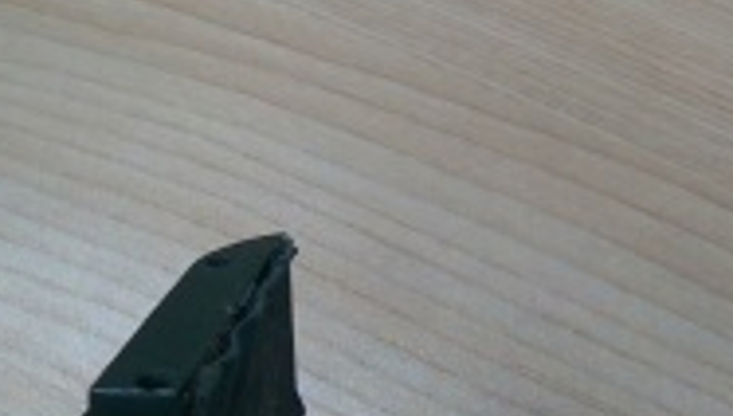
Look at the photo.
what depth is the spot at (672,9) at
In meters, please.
0.184
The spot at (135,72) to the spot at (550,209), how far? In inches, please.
3.5
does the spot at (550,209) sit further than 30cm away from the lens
No.
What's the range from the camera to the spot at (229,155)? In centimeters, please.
16.5
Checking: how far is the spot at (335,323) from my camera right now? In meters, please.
0.144
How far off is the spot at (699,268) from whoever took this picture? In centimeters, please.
14.6
